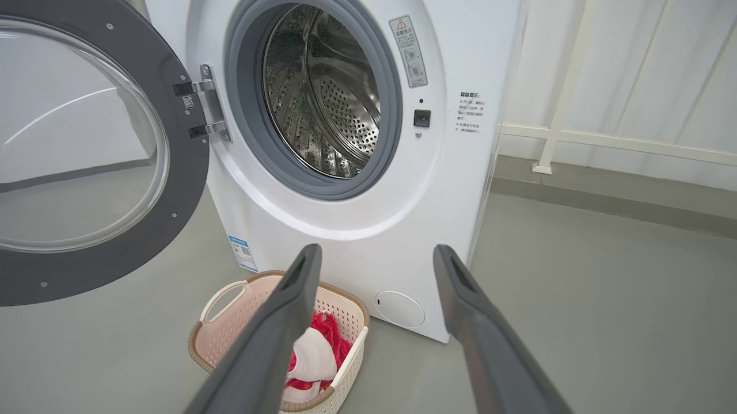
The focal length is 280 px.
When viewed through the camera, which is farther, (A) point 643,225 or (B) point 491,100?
(A) point 643,225

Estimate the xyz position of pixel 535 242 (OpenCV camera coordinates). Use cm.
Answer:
(48.6, 10.5, 79.9)

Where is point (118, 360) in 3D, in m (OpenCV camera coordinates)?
(-0.493, 0.310, 0.548)

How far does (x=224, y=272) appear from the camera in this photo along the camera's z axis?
2.482 feet

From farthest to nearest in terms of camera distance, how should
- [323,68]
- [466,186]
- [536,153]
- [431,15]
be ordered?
[536,153], [323,68], [466,186], [431,15]

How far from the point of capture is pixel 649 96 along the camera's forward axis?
827 millimetres

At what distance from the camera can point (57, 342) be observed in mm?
583

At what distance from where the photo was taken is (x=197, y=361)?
0.429 metres

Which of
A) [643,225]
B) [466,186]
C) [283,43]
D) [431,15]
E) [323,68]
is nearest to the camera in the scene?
[431,15]

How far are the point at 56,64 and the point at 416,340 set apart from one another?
668 mm

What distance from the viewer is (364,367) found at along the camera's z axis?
506 mm

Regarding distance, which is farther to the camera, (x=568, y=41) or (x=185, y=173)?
(x=568, y=41)

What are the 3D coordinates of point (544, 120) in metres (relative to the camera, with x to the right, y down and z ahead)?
(0.633, -0.302, 0.978)

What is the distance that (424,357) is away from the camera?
518 mm

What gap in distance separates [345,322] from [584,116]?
102.1cm

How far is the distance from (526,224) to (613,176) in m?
0.428

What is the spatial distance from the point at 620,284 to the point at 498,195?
0.469 meters

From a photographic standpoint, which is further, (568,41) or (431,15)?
(568,41)

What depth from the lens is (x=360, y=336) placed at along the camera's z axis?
41.8 centimetres

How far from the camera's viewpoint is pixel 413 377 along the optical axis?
1.601 feet

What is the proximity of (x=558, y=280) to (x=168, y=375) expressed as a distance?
2.819ft

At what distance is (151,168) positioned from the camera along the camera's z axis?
42.3 centimetres

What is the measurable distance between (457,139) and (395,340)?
409mm
